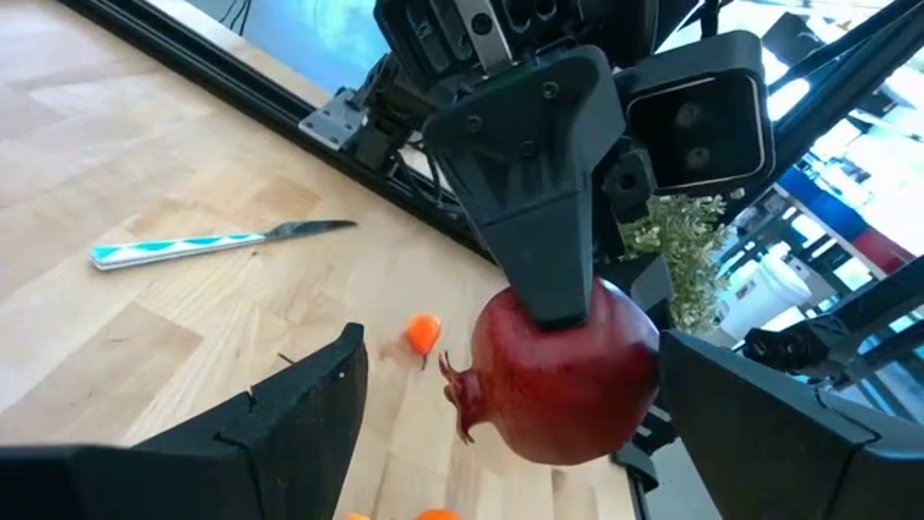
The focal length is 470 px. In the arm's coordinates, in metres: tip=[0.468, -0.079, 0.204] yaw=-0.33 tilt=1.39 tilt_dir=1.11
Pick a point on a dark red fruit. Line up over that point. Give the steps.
Dark red fruit: at (568, 379)
Going straight down, the gripper lands at: (509, 346)
Gap right in the image ≈ 0.010 m
Gap up in the image ≈ -0.010 m
Image right, in the arm's axes = (cos(yaw), sin(yaw)) = (cos(-0.33), sin(-0.33)) = (0.946, -0.324)
Image up, in the arm's axes = (-sin(yaw), cos(yaw)) = (0.324, 0.946)
Move = gap right × image right + gap up × image up = 0.010 × (0.946, -0.324) + (-0.010) × (0.324, 0.946) = (0.006, -0.013) m
Target = tip + move = (0.468, -0.079) + (0.006, -0.013) = (0.474, -0.092) m
Length of the move = √(0.006² + (-0.013)²) = 0.014 m
Lined up before moving (within 0.02 m)? 0.014 < 0.02, so yes
